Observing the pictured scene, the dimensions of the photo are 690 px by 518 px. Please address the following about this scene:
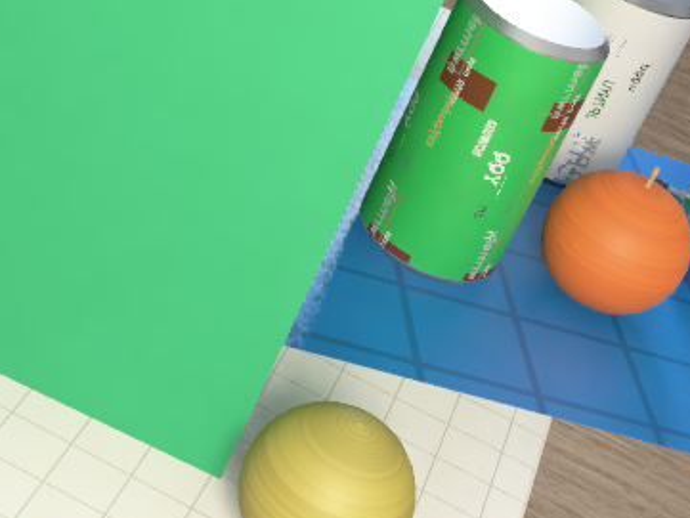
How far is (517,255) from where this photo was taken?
0.78m

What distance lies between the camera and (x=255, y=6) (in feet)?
1.60

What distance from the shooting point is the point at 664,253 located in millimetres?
728

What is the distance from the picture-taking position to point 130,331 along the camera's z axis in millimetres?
551

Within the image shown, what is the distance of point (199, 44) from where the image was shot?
497 millimetres

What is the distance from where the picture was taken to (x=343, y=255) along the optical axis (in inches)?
28.26

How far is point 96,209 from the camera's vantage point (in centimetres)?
53.1

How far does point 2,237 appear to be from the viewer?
544mm

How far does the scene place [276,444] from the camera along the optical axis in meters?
0.53
